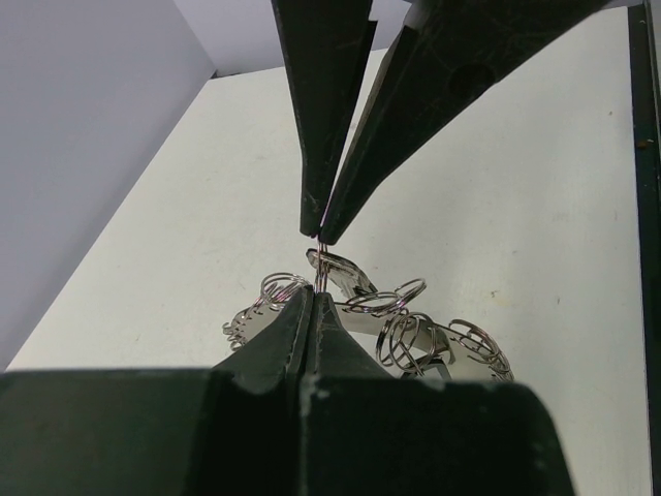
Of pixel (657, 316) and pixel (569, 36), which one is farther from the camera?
pixel (569, 36)
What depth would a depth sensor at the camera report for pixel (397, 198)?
45.9 centimetres
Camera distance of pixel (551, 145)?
42.3 centimetres
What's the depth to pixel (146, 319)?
49.8 centimetres
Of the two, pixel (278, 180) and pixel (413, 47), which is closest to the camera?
pixel (413, 47)
